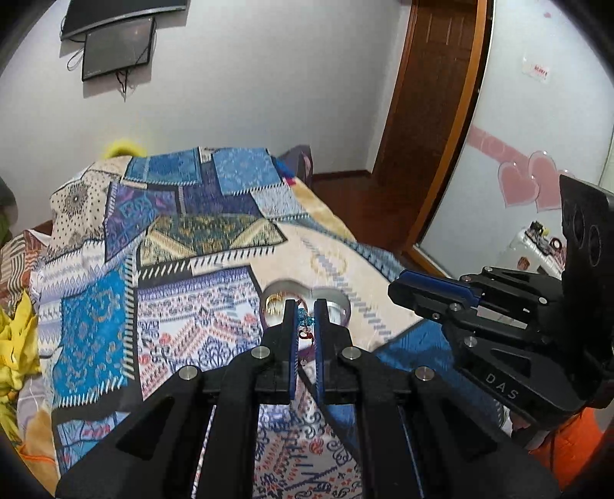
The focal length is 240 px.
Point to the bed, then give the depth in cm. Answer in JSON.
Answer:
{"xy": [191, 269], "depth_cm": 29.8}

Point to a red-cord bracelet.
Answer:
[308,335]

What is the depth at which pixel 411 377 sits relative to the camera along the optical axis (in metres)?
0.063

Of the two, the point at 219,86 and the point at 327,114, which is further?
the point at 327,114

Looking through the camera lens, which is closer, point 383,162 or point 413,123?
point 413,123

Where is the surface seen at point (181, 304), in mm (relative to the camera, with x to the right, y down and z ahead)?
(-158, 72, 260)

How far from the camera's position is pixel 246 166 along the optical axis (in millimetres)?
698

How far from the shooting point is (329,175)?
2.010 metres

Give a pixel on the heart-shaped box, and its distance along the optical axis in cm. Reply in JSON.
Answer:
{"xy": [337, 303], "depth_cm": 25.8}

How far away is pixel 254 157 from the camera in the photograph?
28.40 inches

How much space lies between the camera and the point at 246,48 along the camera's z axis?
960 millimetres

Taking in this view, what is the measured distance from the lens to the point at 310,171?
4.844 ft

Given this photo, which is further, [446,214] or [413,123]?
[413,123]

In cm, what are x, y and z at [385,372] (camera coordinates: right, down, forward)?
(2.6, 4.2, 6.8)

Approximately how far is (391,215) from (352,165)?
0.651 m

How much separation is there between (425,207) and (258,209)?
36.44 inches

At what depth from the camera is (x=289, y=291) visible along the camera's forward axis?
10.69 inches

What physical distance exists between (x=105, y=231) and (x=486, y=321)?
0.594 metres

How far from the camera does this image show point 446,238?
43.46 inches

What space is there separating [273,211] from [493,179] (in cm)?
98.1
